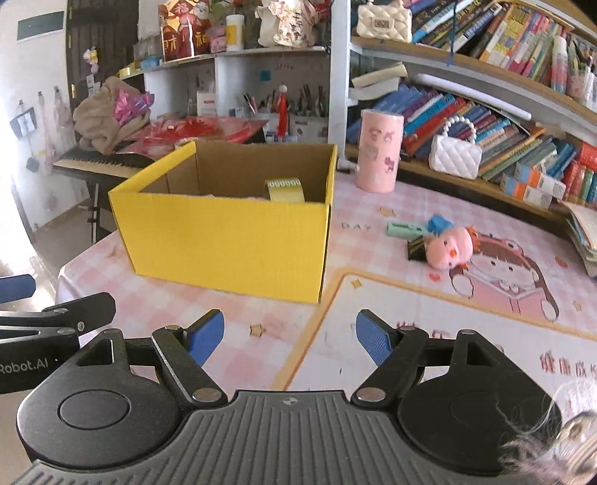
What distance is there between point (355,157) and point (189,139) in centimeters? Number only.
43.2
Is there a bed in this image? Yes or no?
No
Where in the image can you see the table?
(410,317)
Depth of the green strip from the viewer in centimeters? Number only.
40.1
